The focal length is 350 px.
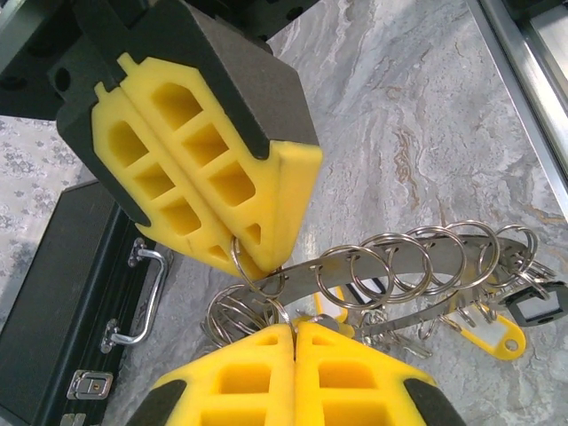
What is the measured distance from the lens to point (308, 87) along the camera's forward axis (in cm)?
38.8

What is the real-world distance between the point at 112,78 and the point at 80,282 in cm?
37.1

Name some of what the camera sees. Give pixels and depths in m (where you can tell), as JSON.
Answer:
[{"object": "keys", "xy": [501, 335], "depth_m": 0.197}, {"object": "keyring", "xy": [303, 272]}]

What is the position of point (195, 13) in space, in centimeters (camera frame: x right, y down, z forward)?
(-2.0, -4.3, 7.4)

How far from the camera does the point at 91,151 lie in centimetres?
9.3

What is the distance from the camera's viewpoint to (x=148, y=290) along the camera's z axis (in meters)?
0.412

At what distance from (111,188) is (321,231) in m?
0.220

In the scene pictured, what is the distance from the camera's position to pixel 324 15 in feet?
1.394

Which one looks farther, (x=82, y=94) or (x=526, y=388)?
(x=526, y=388)

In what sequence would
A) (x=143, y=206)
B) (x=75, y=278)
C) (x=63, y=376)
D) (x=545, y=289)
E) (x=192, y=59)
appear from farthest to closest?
(x=75, y=278), (x=63, y=376), (x=545, y=289), (x=143, y=206), (x=192, y=59)

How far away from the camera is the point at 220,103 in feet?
0.257

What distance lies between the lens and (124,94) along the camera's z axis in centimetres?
8.4

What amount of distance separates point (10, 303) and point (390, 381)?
701mm

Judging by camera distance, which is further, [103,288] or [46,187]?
[46,187]

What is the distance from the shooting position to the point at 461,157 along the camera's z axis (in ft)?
0.832

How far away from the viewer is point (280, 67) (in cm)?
10.8

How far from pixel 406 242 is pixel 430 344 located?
0.463 feet

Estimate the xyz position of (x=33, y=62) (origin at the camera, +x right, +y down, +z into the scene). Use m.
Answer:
(-0.068, -0.040, 0.092)
